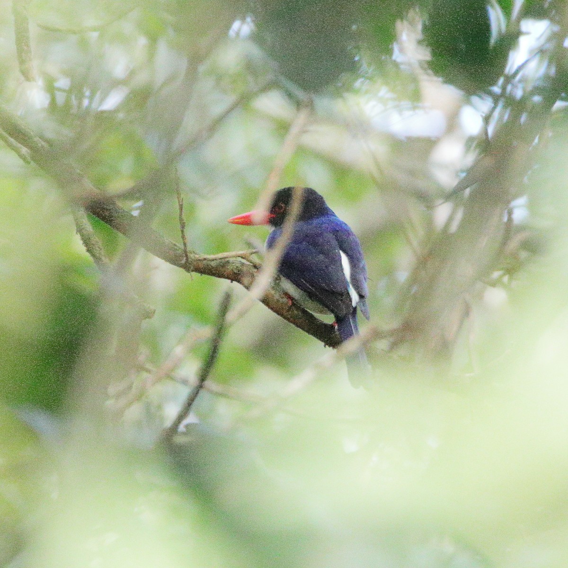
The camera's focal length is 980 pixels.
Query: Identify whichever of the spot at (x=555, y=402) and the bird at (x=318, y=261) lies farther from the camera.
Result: the bird at (x=318, y=261)
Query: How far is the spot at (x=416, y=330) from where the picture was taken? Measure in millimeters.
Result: 493 mm
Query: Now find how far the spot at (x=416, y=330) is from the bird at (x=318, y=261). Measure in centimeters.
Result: 34.7 cm
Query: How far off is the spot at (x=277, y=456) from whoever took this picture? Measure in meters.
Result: 0.429 m
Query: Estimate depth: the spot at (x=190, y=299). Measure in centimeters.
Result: 84.3 cm
